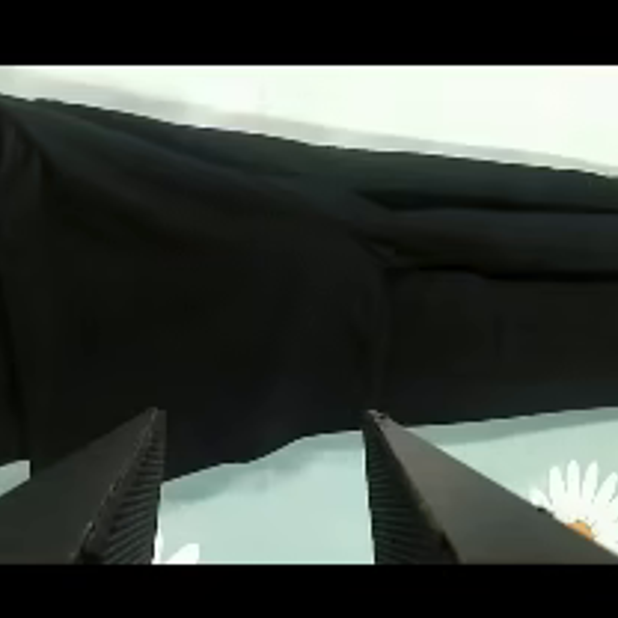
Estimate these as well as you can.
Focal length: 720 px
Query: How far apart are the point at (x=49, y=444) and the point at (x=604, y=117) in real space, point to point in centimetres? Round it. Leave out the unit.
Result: 42
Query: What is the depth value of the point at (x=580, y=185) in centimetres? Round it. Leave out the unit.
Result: 46
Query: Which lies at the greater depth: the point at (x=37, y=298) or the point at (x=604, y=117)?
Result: point at (x=604, y=117)
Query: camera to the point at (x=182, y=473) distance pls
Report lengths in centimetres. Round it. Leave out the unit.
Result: 34
